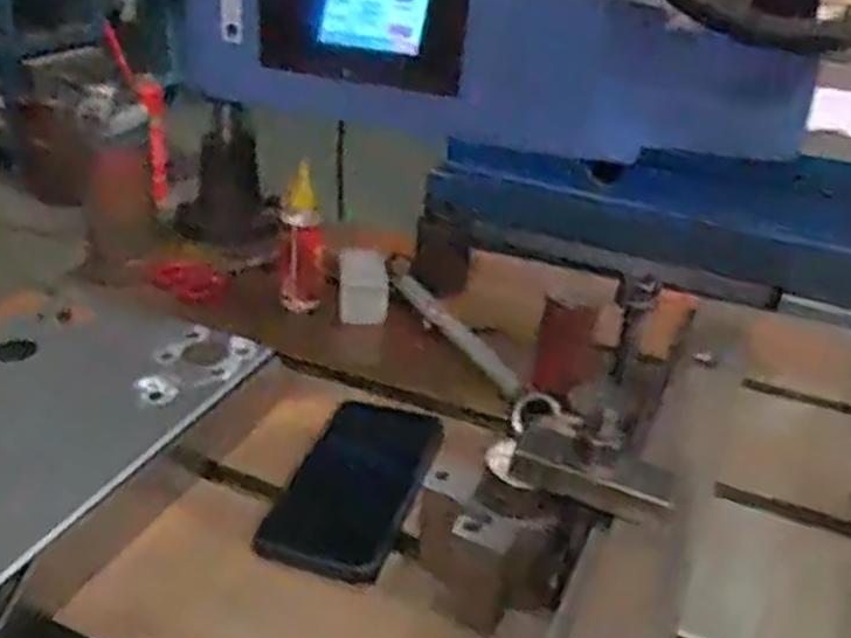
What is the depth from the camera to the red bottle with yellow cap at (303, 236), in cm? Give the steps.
Edge pixels: (303, 160), (303, 313)
Physical size parallel to the image plane ≈ 13.7 cm
Size in the image = 313 − 160 = 153 px
Focal length ≈ 910 px
Distance from the camera = focal length × physical size / size in the image = 910 × 13.7 / 153 = 81.5 cm
